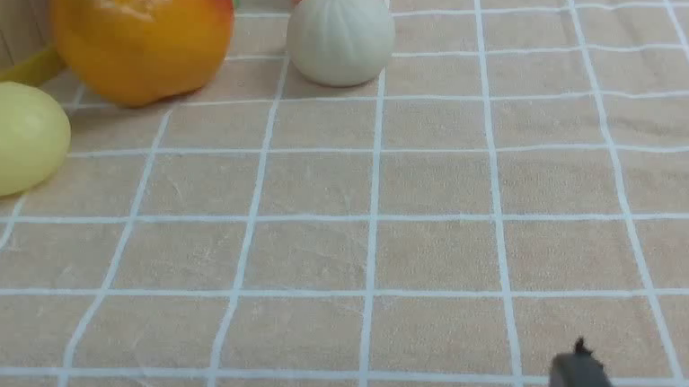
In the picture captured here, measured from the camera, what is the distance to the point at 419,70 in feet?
1.280

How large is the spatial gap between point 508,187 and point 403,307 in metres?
0.076

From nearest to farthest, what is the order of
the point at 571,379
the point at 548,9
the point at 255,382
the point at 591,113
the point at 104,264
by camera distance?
the point at 571,379 → the point at 255,382 → the point at 104,264 → the point at 591,113 → the point at 548,9

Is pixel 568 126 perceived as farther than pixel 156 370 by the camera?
Yes

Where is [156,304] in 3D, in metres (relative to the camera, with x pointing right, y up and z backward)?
(-0.066, -0.039, -0.288)

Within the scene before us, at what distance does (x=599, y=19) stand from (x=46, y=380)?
0.308 m

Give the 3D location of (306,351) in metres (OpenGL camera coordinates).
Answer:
(-0.012, -0.052, -0.267)

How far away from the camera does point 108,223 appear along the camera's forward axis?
323mm

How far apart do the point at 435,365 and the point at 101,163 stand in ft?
0.581

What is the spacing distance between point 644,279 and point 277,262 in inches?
5.11

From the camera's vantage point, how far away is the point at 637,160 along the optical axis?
329 millimetres

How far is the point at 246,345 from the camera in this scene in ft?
0.888

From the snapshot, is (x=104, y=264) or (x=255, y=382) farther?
(x=104, y=264)

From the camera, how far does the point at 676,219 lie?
0.302 metres

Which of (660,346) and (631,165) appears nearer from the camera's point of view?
(660,346)

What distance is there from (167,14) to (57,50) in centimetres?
5.8

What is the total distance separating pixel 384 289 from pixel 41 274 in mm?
128

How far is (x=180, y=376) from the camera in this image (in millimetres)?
263

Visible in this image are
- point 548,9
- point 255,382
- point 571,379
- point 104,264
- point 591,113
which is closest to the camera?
point 571,379

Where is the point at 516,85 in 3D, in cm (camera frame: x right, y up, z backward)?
(7.9, 4.9, -37.5)

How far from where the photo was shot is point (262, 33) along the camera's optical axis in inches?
16.78

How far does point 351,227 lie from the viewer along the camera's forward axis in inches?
12.23

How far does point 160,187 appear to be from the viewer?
338mm
